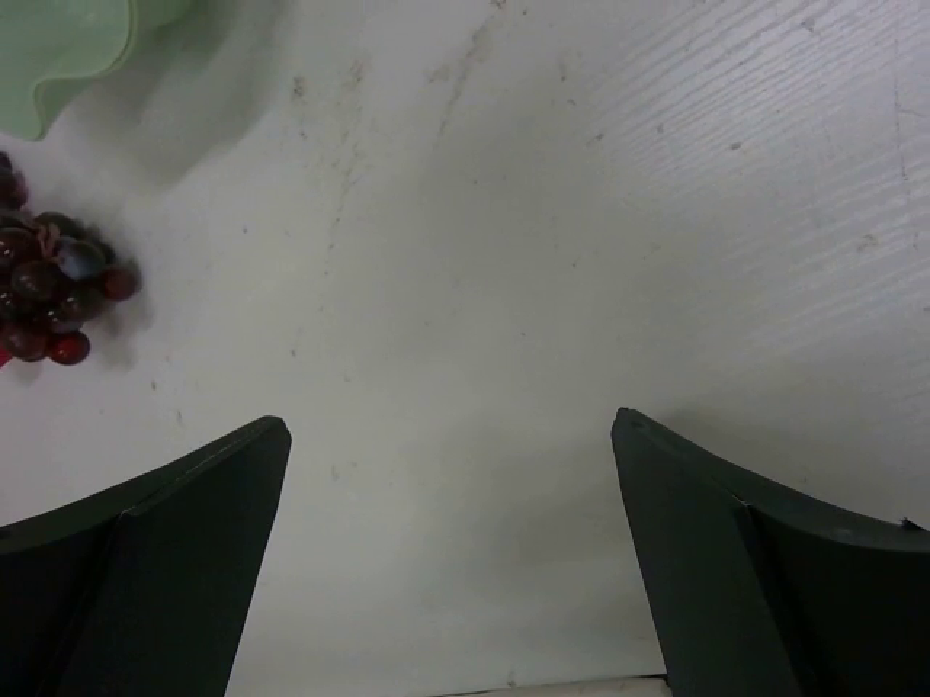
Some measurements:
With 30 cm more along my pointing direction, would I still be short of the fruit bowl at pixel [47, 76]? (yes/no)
No.
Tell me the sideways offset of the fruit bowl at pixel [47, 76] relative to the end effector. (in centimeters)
Left by 14.7 cm.
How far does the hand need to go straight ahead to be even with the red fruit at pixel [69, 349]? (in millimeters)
120 mm.
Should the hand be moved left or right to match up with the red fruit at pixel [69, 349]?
Left.
